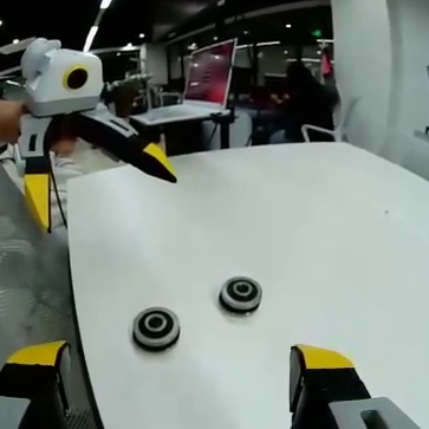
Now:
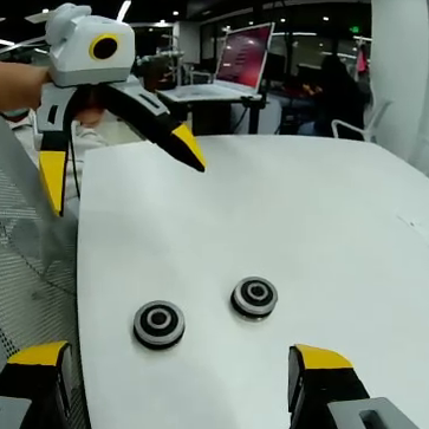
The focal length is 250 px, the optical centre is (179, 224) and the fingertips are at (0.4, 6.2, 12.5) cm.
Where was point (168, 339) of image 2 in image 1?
[166, 340]
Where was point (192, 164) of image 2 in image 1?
[164, 178]
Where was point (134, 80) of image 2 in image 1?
[102, 108]
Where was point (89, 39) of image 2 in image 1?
[62, 71]
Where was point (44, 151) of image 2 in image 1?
[29, 175]
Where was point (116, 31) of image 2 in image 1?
[86, 62]
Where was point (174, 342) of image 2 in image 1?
[171, 343]
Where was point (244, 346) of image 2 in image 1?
[236, 341]
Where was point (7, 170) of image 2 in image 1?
out of view
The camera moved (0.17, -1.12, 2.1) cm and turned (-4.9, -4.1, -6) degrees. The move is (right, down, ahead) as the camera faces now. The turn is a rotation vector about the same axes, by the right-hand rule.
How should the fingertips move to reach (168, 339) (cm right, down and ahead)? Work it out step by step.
Same point in image 1: (166, 340)
Lens distortion: significant, but it mostly cancels in the depth
With the camera's turn undone = (166, 340) rotated by (4.9, 4.1, 6) degrees = (174, 314)
Parallax in y = 314 − 339 = -25 px
Pixels from centre = 314 − 224 = 90 px
Depth = (focal length × move down − pixels from centre × move ahead) ÷ parallax = (250 × (-1.12) − 90 × 2.1) ÷ (-25) = (-280 − 189) ÷ (-25) = -469 ÷ (-25) = 18.8 cm
Right of the camera ≈ -0.9 cm
Down from the camera ≈ 9.3 cm
From the fingertips = (right, down, depth) − fingertips = (-0.9, 9.3, 18.8) − (0.4, 6.2, 12.5) = (-1.3, 3.1, 6.3) cm
Would closing now pinch that exact spot? no
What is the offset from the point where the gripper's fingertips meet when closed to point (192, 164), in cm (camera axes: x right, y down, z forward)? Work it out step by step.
Same point in image 1: (164, 178)
Lens distortion: small
With the camera's turn undone = (164, 178) rotated by (4.9, 4.1, 6) degrees = (188, 155)
Parallax in y = 155 − 164 = -9 px, too small to triangulate
Depth ≈ 22.6 cm
Right of the camera = (x − centre x) × depth ÷ focal length = (192 − 179) × 22.6 ÷ 250 = 1.2 cm
Down from the camera = (y − centre y) × depth ÷ focal length = (164 − 224) × 22.6 ÷ 250 = -5.4 cm
From the fingertips = (right, down, depth) − fingertips = (1.2, -5.4, 22.6) − (0.4, 6.2, 12.5) = (0.8, -11.6, 10.1) cm
Would closing now pinch that exact spot? no
